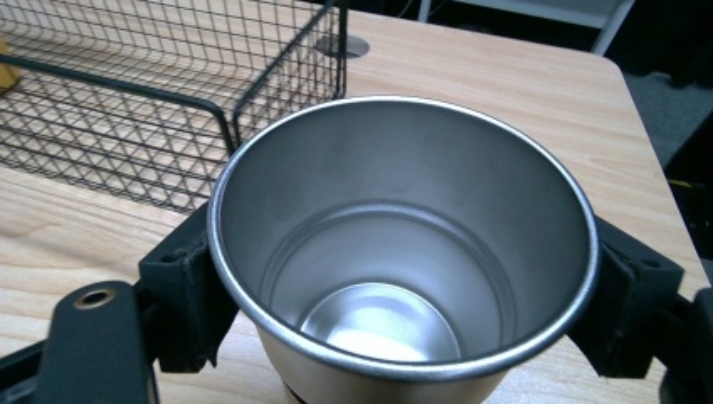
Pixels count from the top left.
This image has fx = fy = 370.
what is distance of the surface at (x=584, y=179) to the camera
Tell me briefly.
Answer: 22.8 cm or so.
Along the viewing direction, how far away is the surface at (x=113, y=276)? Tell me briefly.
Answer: It's 16.6 cm away.
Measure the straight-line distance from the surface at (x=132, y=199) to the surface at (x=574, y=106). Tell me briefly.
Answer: Estimated: 31.4 cm.
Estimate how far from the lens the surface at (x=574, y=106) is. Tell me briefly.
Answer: Its depth is about 28.5 cm.
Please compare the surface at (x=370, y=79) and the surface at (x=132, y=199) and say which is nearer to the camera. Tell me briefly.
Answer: Looks like the surface at (x=132, y=199).
